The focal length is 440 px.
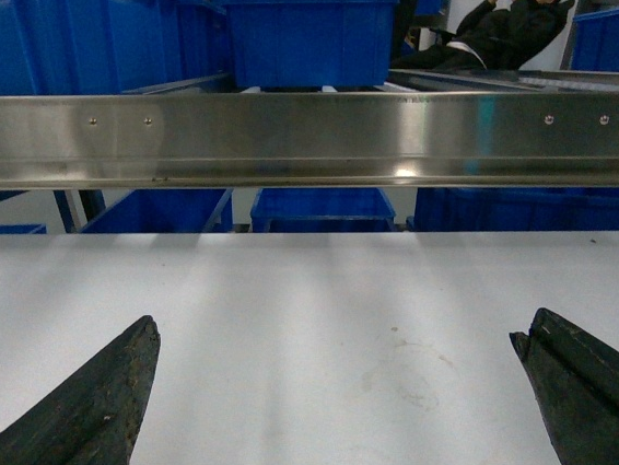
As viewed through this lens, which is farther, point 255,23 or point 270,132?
point 255,23

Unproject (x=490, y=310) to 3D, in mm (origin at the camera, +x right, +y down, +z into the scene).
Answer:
(177, 76, 434)

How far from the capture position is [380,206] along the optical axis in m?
1.400

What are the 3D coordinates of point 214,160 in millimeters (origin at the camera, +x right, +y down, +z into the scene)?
(-101, -77, 473)

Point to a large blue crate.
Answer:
(306,37)

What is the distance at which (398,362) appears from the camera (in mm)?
375

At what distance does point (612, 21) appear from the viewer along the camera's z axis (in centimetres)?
111.9

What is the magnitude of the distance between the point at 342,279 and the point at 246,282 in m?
0.103

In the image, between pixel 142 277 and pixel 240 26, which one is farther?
pixel 240 26

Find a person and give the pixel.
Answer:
[492,31]

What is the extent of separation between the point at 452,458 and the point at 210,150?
0.355 metres

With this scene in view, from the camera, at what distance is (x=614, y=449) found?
0.077 metres

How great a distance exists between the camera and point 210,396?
34.4 centimetres

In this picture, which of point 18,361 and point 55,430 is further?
point 18,361

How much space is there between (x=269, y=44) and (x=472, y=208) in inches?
20.22

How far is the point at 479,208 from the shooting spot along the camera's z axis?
0.831m

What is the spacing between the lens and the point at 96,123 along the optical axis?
0.447m

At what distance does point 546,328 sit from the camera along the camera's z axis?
0.103 meters

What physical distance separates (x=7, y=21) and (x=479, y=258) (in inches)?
21.58
